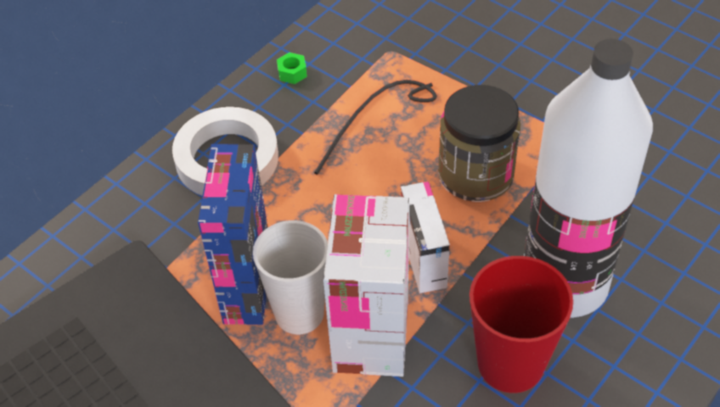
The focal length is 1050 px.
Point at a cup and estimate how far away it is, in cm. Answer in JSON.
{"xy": [518, 313], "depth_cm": 98.8}
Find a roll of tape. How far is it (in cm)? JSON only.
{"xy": [216, 127], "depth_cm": 118.2}
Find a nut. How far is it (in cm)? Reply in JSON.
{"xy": [291, 63], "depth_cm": 125.4}
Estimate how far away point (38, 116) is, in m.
2.335
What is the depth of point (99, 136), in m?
2.292
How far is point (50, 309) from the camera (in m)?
1.039
